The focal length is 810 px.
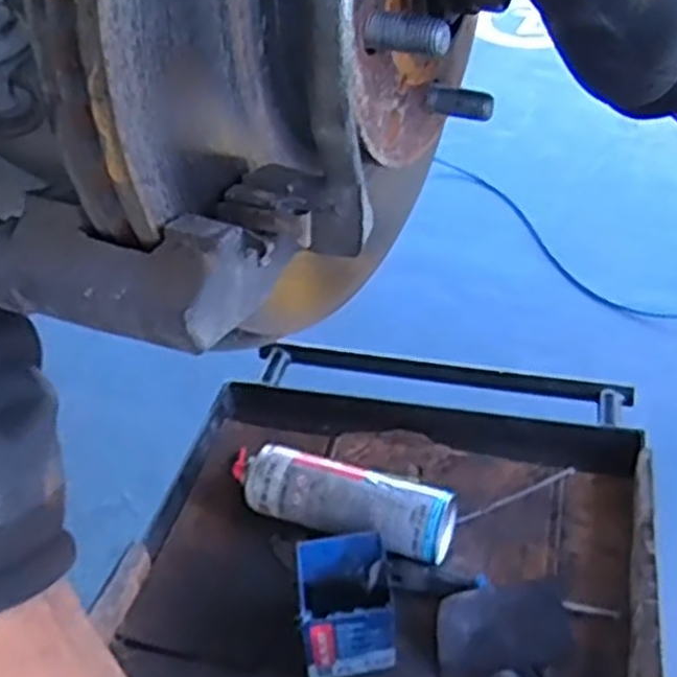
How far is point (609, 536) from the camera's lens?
2.508 ft

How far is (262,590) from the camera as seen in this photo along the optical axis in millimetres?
773

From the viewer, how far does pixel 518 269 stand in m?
2.263

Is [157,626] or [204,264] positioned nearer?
[204,264]

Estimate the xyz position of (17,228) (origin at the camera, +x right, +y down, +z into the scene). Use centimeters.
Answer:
(-8.6, -3.1, 23.0)

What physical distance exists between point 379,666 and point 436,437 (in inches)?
9.51

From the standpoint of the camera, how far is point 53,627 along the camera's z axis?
287 millimetres

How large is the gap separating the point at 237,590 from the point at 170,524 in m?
0.103

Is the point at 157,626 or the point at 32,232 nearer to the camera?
the point at 32,232

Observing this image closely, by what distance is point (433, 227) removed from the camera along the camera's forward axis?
7.573 feet

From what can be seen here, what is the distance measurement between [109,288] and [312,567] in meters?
0.542

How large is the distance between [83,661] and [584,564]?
1.851 feet

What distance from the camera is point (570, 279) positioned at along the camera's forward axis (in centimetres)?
220.6

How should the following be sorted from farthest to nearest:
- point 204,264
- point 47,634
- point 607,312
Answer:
point 607,312 > point 47,634 > point 204,264

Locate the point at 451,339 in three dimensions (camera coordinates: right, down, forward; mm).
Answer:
(306, 0, 2175)

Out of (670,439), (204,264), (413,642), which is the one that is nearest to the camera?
(204,264)

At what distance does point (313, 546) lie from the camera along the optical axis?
716 mm

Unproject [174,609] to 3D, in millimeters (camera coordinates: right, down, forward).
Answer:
(-140, 234, 768)

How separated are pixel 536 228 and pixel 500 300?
0.285 meters

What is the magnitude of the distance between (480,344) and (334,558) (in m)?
1.496

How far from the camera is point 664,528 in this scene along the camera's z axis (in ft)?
5.351

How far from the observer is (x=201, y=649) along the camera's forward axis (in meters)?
0.744

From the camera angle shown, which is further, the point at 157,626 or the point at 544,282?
the point at 544,282
